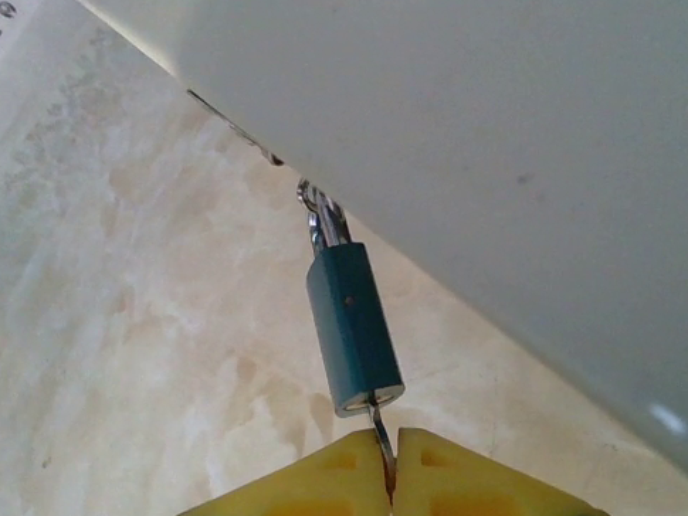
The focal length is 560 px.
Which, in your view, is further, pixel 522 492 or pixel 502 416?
pixel 502 416

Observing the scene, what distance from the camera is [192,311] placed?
0.21 meters

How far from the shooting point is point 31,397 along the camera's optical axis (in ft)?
0.85

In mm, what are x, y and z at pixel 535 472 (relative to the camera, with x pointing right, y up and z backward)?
(38, -42, -107)

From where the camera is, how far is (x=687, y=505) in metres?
0.09

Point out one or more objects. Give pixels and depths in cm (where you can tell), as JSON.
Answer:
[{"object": "teal padlock", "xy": [353, 331], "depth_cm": 8.5}, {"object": "key", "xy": [380, 427], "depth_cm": 8.9}, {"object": "white box", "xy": [566, 118]}]

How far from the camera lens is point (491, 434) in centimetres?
11.6

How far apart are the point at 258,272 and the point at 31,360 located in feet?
0.51

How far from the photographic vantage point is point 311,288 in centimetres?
9.4

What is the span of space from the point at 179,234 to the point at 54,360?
8.8 cm

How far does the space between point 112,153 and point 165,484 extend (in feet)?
0.70

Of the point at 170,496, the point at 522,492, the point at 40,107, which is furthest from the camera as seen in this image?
the point at 40,107

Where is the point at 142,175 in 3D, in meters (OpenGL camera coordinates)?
(-0.101, 0.042, -0.287)

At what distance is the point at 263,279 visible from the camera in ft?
0.62

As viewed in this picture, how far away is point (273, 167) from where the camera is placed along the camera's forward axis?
0.700 feet

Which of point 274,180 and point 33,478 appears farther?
point 33,478

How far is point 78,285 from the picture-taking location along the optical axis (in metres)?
0.28

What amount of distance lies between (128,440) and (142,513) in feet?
0.10
